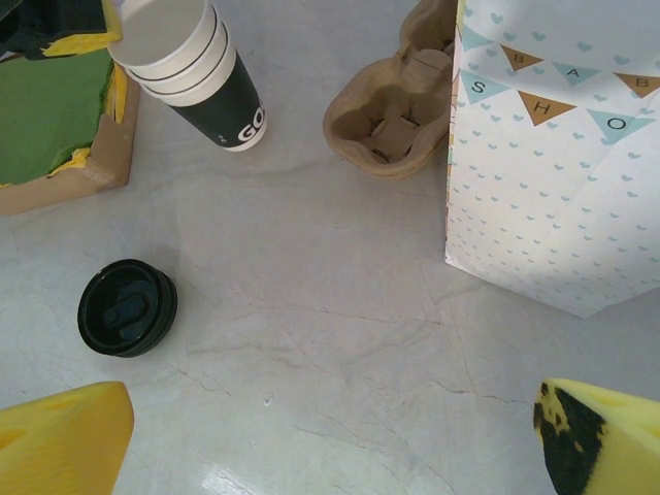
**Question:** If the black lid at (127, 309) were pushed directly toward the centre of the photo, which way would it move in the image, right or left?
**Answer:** Right.

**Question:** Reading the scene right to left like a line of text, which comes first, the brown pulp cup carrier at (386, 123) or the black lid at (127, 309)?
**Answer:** The brown pulp cup carrier.

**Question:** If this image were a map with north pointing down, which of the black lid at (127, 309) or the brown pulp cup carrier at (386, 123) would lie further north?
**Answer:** The black lid.

